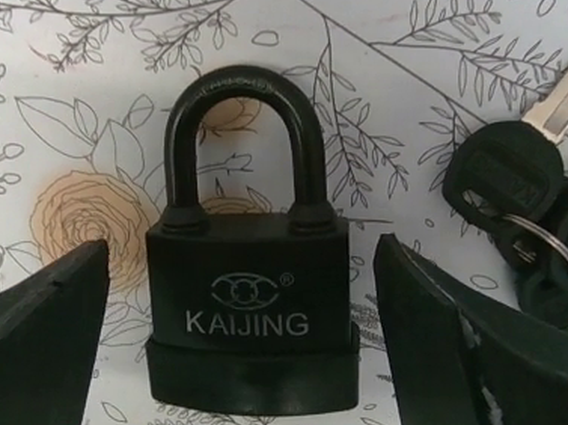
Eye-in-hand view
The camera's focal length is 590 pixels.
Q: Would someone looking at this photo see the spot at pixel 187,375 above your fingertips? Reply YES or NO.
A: NO
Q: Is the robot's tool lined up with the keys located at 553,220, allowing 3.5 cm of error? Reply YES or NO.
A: NO
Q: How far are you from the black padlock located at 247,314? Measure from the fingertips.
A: 15 mm
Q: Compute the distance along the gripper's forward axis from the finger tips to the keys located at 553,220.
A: 7 mm
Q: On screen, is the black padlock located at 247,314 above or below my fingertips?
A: below
